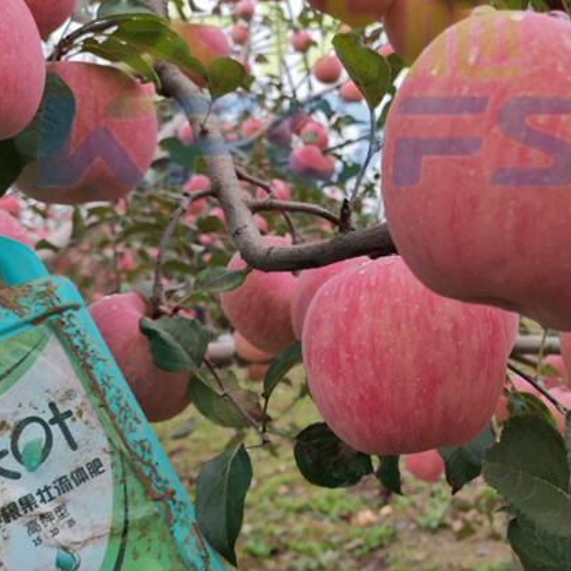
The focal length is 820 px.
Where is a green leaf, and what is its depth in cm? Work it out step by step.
Position in the image: (223, 500)
Endpoints: (218, 552), (229, 449)
Apparent size = sqrt((229 - 218)**2 + (552 - 449)**2) = 104 px
True size ~ 5.5 cm
Depth = focal length * true size / apparent size = 820 * 5.5 / 104 = 43.4 cm
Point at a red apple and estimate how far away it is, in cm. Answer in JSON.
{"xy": [541, 168], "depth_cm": 23.0}
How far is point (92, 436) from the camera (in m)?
0.413
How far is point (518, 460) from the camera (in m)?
0.315
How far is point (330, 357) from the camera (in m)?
0.358
